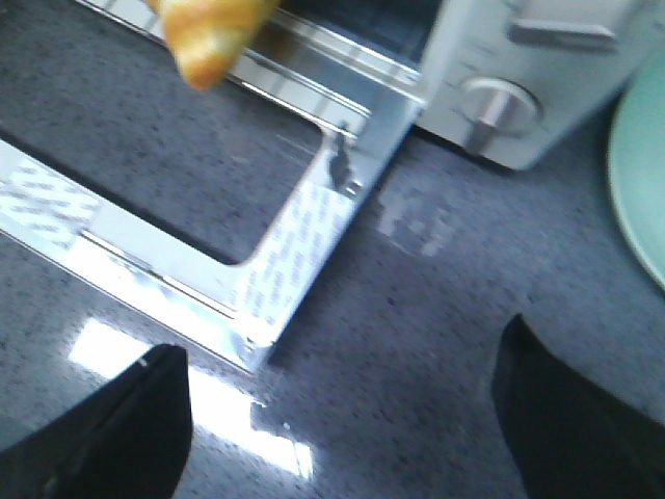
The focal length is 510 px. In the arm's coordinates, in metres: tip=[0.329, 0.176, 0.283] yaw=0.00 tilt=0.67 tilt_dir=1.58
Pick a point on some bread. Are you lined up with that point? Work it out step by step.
Bread: pixel (209, 31)
Spot straight below the gripper: (343, 390)
Error right in the picture ≈ -0.051 m
Error up in the picture ≈ 0.141 m
Picture right, in the arm's axes = (cos(yaw), sin(yaw)) = (cos(0.00), sin(0.00)) = (1.000, 0.000)
Picture up, in the arm's axes = (-sin(yaw), cos(yaw)) = (0.000, 1.000)
Move = error right × picture right + error up × picture up = -0.051 × (1.000, 0.000) + 0.141 × (0.000, 1.000) = (-0.051, 0.141) m
Goal = tip + move = (0.329, 0.176) + (-0.051, 0.141) = (0.278, 0.317) m
Distance to move = √((-0.051)² + 0.141²) = 0.150 m
Lined up (within 0.02 m)? 0.150 ≥ 0.02, so no
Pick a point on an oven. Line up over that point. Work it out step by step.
Oven: pixel (497, 77)
Spot straight below the gripper: (343, 390)
Error right in the picture ≈ 0.065 m
Error up in the picture ≈ 0.118 m
Picture right, in the arm's axes = (cos(yaw), sin(yaw)) = (cos(0.00), sin(0.00)) = (1.000, 0.000)
Picture up, in the arm's axes = (-sin(yaw), cos(yaw)) = (0.000, 1.000)
Move = error right × picture right + error up × picture up = 0.065 × (1.000, 0.000) + 0.118 × (0.000, 1.000) = (0.065, 0.118) m
Goal = tip + move = (0.329, 0.176) + (0.065, 0.118) = (0.394, 0.294) m
Distance to move = √(0.065² + 0.118²) = 0.135 m
Lined up before moving (within 0.02 m)? 0.135 ≥ 0.02, so no
